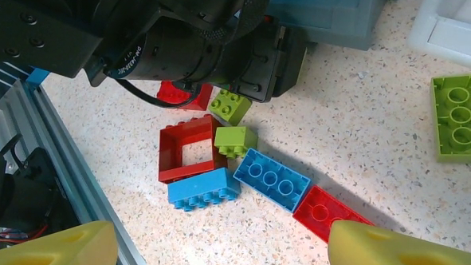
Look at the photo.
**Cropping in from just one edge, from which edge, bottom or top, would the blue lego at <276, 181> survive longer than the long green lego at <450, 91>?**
Top

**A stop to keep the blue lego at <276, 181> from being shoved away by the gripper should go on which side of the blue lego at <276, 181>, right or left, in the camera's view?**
Right

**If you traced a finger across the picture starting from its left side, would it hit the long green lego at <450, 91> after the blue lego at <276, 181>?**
Yes

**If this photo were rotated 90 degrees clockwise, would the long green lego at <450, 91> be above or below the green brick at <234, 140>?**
Below

